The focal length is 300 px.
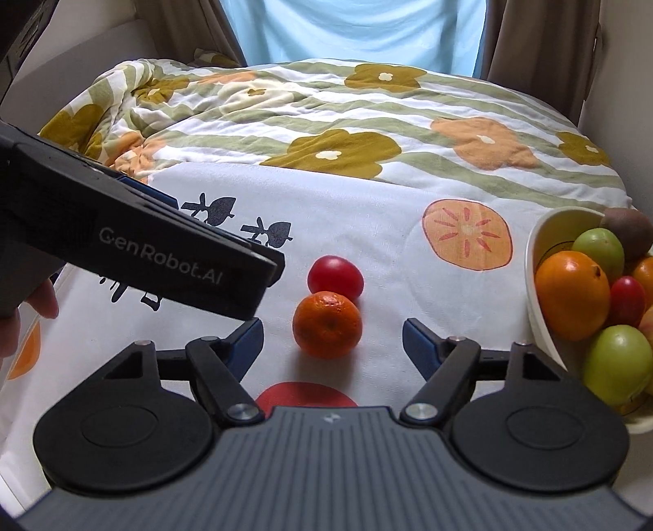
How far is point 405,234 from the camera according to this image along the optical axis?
0.238m

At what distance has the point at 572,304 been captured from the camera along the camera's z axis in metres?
0.137

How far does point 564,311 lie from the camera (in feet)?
0.460

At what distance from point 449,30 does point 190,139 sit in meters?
1.219

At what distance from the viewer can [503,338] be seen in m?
0.174

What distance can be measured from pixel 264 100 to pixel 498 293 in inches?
35.06

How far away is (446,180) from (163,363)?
58.6 cm

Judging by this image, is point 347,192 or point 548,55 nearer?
point 347,192

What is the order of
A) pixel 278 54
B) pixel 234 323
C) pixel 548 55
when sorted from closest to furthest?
pixel 234 323 → pixel 548 55 → pixel 278 54

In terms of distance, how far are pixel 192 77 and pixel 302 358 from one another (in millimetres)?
1251

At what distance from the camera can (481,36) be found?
999 millimetres

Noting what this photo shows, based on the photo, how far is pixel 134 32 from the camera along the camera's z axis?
3.164 ft

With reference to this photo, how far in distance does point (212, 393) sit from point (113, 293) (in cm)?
21.3

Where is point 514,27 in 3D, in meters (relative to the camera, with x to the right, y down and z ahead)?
(0.754, -0.918, 0.811)

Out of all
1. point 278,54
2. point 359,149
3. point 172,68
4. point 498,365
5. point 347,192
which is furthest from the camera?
point 278,54

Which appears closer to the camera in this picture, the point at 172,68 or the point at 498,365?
the point at 498,365

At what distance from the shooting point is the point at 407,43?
1.153m

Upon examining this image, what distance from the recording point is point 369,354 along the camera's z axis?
0.577 feet

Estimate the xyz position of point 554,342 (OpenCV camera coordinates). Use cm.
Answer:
(14.4, 5.8, 14.9)

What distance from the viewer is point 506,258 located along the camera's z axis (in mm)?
216

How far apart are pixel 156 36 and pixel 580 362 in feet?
6.263

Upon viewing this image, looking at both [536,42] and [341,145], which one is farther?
[536,42]

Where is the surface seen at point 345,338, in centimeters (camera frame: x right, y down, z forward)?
(0.7, 3.7, 12.8)
